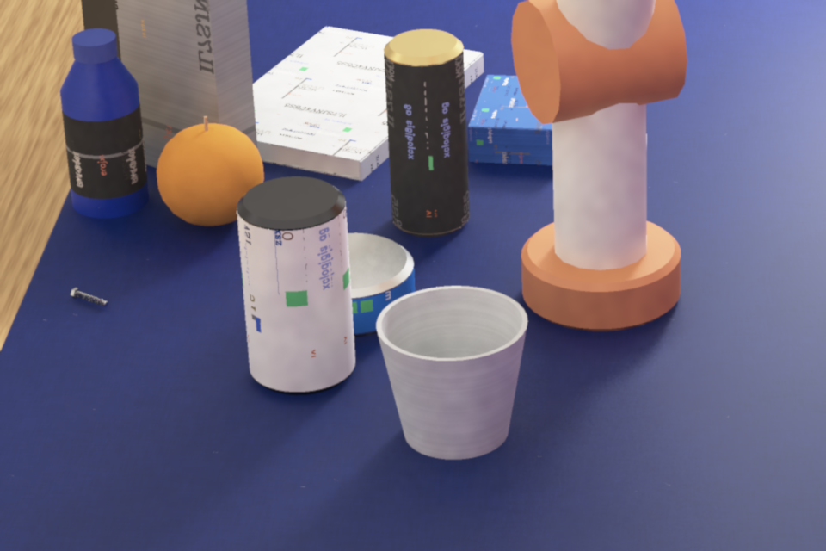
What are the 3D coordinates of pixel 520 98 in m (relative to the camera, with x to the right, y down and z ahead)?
(0.077, -0.127, 2.072)

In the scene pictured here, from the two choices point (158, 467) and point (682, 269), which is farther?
point (682, 269)

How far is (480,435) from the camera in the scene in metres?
1.696

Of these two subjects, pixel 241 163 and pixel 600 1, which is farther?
pixel 241 163

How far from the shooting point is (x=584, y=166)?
5.892 feet

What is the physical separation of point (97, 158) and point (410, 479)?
411mm

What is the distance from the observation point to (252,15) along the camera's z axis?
2.298m

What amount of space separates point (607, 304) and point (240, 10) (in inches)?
14.02

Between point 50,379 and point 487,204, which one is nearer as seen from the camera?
point 50,379

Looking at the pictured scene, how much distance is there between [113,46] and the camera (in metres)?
1.957

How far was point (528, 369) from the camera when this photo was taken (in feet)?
5.879

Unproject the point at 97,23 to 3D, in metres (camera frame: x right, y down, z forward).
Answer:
(-0.333, -0.266, 3.035)

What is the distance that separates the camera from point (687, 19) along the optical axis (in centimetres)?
225.4

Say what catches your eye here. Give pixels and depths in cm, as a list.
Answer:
- bolt (87,297): 189.0 cm
- can (427,133): 191.0 cm

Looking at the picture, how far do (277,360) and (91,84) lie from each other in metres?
0.298

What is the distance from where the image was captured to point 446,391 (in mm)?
1671

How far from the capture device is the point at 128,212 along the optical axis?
2.000 metres

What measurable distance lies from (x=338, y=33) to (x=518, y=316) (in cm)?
56.9
